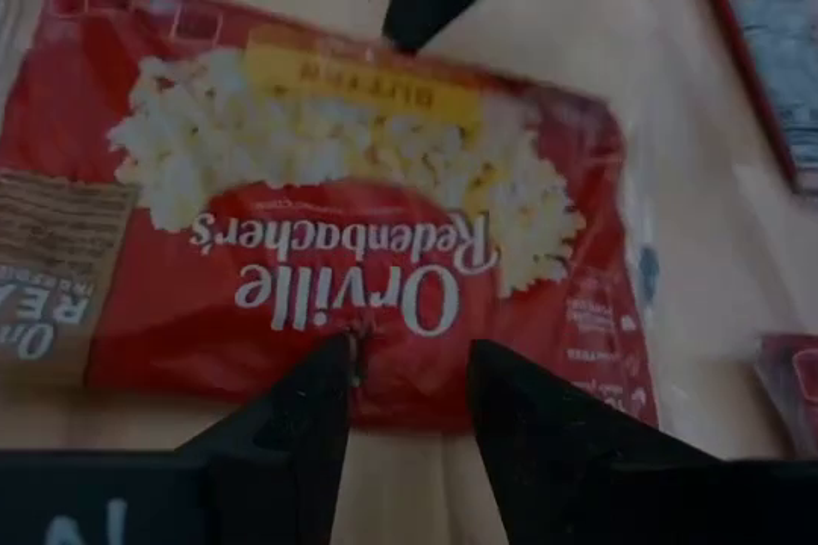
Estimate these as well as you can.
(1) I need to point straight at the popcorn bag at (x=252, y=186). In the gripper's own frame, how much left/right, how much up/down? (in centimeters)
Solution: To line the gripper up with the popcorn bag at (x=252, y=186) in its own frame, it should move 3.8 centimeters to the left and 3.6 centimeters up.
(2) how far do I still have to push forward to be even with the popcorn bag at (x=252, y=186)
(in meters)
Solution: Ignoring sideways offset, the popcorn bag at (x=252, y=186) is ahead of the fingertips along the gripper's axis by 0.018 meters.
